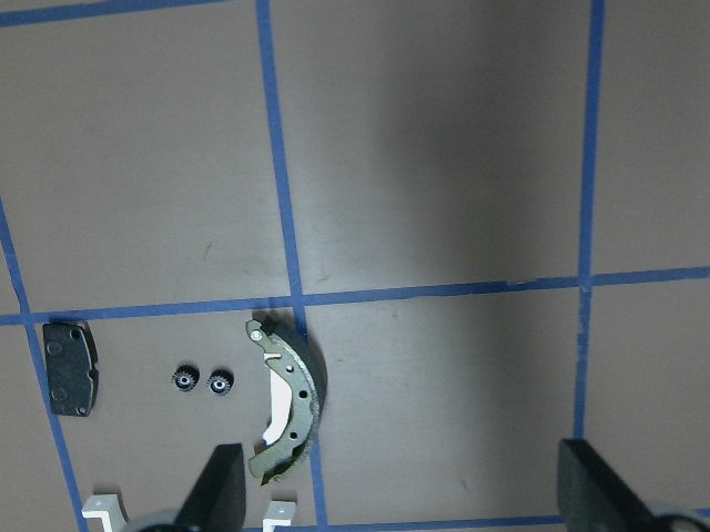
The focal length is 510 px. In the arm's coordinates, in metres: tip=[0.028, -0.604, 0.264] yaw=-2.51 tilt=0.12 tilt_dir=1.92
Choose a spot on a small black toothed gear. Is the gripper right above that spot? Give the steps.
Small black toothed gear: at (185, 377)
Where the gripper would land: (386, 260)
Gap right in the picture ≈ -0.178 m
Gap up in the picture ≈ -0.101 m
Picture right, in the arm's axes = (cos(yaw), sin(yaw)) = (cos(-2.51), sin(-2.51)) = (-0.807, -0.590)
Picture up, in the arm's axes = (-sin(yaw), cos(yaw)) = (0.590, -0.807)
Move = gap right × picture right + gap up × picture up = -0.178 × (-0.807, -0.590) + (-0.101) × (0.590, -0.807) = (0.084, 0.187) m
Target = tip + move = (0.028, -0.604) + (0.084, 0.187) = (0.112, -0.417) m
Length of the move = √(0.084² + 0.187²) = 0.205 m
Lined up (within 0.02 m)? 0.205 ≥ 0.02, so no
